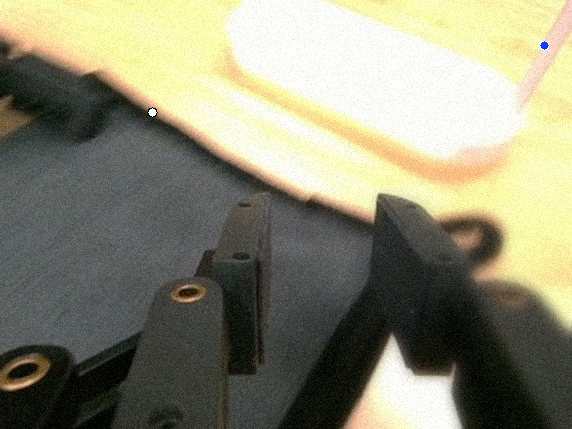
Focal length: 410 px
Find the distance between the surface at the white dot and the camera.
Roughly 8.4 inches
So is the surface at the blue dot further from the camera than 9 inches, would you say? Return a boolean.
False
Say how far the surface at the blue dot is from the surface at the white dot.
Roughly 7.1 inches
